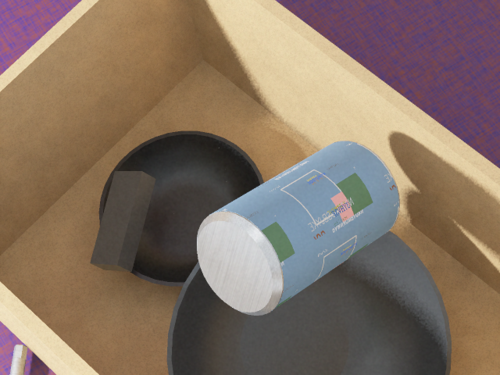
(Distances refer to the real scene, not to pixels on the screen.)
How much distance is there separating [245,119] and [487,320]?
0.238 meters

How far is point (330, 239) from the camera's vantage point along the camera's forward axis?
80.9 centimetres

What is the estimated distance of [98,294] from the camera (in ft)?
3.301

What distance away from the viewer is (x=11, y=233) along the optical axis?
1.019 meters

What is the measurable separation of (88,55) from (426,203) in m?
0.252

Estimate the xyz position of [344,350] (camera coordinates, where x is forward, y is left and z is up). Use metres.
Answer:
(0.955, -0.065, -0.112)

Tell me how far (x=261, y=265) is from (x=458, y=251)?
234mm

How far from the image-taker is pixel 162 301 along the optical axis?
3.276 ft

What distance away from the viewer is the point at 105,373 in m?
0.980

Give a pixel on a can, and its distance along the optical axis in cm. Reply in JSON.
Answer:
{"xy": [297, 226], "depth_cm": 79.3}

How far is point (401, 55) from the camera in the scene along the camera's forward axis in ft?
3.490

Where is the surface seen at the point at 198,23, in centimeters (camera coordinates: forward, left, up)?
(102.0, 3.8, 12.0)

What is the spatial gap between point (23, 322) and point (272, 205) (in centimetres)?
16.5

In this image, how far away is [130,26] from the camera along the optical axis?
963 millimetres

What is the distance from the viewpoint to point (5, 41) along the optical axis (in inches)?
43.64

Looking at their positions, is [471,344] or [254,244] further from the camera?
[471,344]

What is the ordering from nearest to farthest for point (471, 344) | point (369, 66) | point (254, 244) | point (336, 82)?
point (254, 244)
point (336, 82)
point (471, 344)
point (369, 66)

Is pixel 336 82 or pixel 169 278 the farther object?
pixel 169 278
